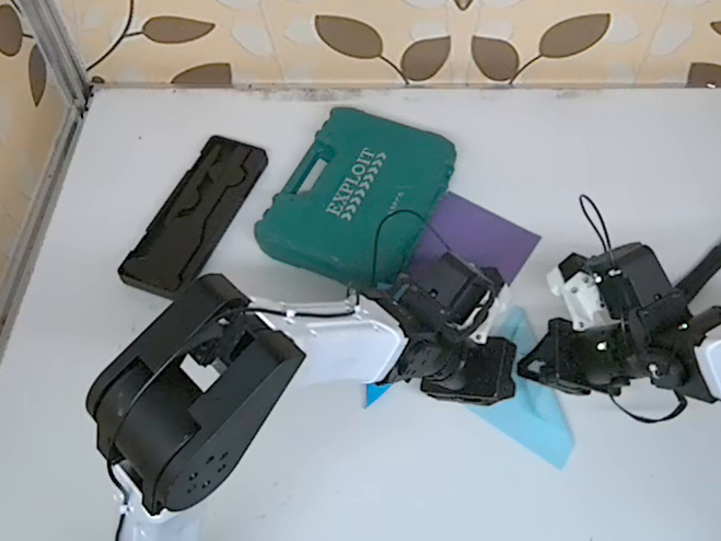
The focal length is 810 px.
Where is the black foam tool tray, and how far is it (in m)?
(179, 243), 1.037 m
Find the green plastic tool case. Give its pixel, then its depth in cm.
(360, 204), 103.0 cm
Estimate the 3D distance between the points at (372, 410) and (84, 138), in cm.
61.2
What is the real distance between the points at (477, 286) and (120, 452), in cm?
37.0
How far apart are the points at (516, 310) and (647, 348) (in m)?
0.28
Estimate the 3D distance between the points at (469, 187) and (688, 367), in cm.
49.8
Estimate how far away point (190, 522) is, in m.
0.52
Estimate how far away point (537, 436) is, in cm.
88.1
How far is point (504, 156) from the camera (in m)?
1.13
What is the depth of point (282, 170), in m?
1.14
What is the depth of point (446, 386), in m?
0.82
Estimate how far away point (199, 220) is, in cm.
105.7
